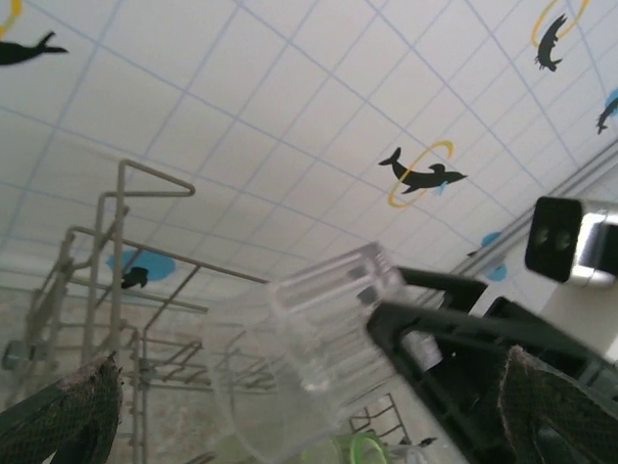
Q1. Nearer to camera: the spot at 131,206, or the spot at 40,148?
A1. The spot at 40,148.

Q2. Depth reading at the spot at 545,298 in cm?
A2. Approx. 77.2 cm.

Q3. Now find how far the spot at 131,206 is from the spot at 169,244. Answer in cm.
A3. Approx. 8.2 cm.

